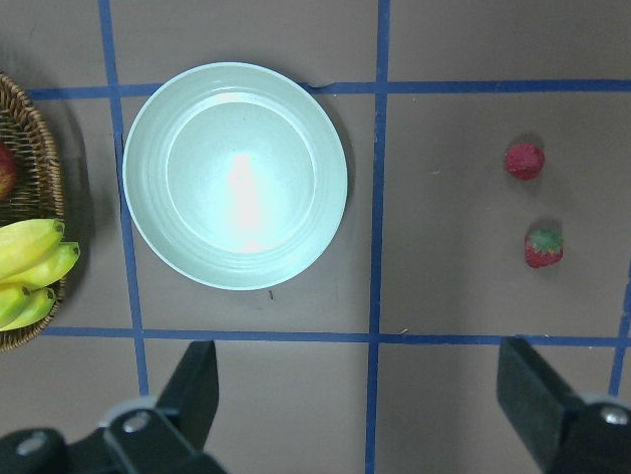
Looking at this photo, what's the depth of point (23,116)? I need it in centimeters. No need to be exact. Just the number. 41
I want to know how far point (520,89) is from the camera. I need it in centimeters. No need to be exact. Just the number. 40
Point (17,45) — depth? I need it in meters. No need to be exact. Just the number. 0.42
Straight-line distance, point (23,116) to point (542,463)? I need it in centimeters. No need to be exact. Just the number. 46
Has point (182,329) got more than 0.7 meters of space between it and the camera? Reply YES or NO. NO
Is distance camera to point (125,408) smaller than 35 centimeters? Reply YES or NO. NO
